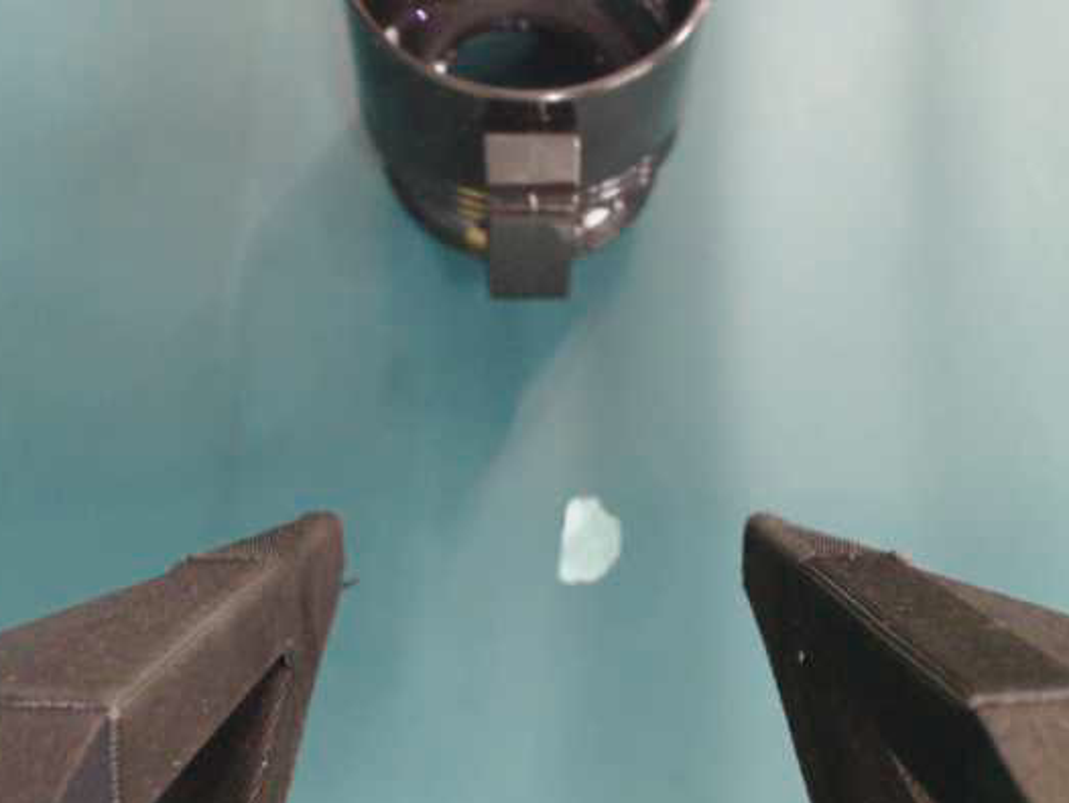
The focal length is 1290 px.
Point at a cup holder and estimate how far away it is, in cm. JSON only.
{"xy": [529, 102], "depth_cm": 21.6}
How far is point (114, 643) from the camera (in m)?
0.110
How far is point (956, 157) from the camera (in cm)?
30.0
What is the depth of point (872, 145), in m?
0.300
